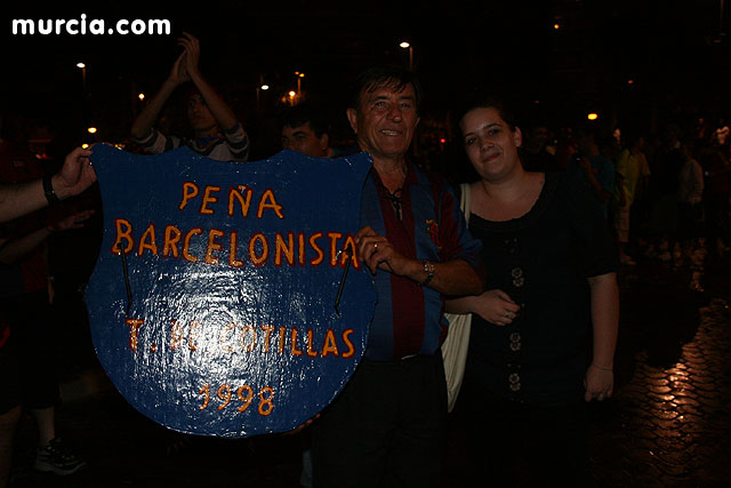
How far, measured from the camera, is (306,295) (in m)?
2.01

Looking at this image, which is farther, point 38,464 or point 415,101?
point 38,464

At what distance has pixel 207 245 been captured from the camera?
6.62 ft

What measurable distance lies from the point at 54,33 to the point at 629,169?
953cm

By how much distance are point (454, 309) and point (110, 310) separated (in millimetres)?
1365

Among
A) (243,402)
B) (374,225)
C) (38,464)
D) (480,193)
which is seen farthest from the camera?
(38,464)

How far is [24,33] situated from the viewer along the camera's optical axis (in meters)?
9.29

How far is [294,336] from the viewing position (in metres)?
1.97

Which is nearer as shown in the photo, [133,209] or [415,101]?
[133,209]

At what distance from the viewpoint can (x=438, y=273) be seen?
87.5 inches

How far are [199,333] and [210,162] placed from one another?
572 millimetres

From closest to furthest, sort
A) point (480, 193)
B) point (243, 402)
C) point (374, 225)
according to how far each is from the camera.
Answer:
point (243, 402) < point (374, 225) < point (480, 193)

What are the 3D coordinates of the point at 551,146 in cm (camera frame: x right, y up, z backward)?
(589, 308, -1992)

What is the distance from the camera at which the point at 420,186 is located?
2516 millimetres

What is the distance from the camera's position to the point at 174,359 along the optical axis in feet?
6.27

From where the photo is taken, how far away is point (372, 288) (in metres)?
2.06

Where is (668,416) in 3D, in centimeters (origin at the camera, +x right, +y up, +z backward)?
(235, -134, -487)

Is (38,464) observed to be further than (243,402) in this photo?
Yes

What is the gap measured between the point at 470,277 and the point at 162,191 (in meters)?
1.13

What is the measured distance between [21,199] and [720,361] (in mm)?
6264

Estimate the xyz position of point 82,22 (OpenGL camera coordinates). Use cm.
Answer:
(-429, 337, -954)

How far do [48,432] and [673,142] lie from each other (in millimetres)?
11759

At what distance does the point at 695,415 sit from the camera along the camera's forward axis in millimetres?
4887
